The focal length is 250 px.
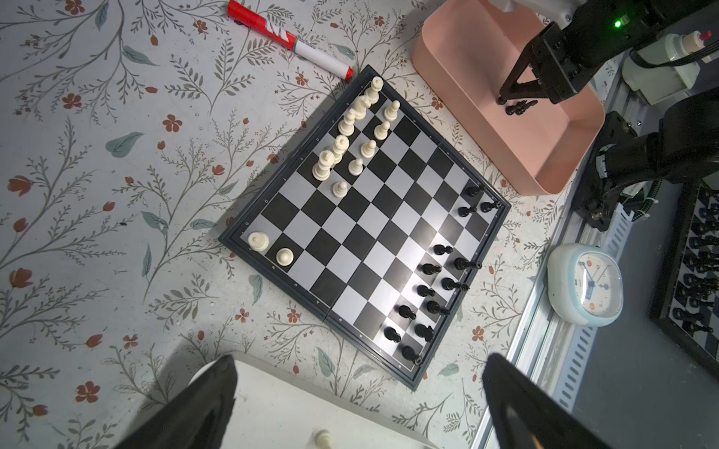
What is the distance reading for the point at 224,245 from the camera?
236mm

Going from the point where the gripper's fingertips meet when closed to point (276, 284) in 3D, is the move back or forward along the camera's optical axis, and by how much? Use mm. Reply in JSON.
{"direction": "forward", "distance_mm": 150}

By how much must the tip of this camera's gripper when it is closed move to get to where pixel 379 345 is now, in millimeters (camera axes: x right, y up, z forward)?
(22, -68, 173)

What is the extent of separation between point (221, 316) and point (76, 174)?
0.177 metres

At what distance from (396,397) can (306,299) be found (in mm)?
152

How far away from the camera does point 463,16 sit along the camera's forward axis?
37.3 cm

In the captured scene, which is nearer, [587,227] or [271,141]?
[271,141]

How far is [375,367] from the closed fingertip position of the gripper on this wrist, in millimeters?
215

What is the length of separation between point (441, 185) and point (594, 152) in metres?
0.303

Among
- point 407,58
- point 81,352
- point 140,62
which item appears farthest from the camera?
point 407,58

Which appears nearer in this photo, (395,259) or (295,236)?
(295,236)

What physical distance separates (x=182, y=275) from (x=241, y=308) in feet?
0.205

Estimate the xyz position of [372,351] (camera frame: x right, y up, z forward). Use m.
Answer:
(0.013, -0.123, 0.262)

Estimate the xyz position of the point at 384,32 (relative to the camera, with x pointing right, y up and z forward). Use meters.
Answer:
(0.032, 0.239, 0.336)

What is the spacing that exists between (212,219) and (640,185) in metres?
0.656

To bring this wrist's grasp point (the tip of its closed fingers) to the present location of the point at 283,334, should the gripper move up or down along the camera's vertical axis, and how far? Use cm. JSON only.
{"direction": "down", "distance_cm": 5.5}

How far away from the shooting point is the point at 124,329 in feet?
0.742

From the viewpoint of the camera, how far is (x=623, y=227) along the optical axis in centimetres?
42.0

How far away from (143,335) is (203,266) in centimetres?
7.3

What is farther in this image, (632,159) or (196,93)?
(632,159)

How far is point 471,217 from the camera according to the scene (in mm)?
317

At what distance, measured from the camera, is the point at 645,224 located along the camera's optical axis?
0.436 meters

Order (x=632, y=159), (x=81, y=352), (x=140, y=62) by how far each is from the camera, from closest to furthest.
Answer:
1. (x=81, y=352)
2. (x=140, y=62)
3. (x=632, y=159)

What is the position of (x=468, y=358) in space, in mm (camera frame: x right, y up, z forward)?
(137, -157, 317)

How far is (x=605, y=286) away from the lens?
347 mm

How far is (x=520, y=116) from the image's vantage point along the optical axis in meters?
0.380

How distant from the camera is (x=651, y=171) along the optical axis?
0.353 m
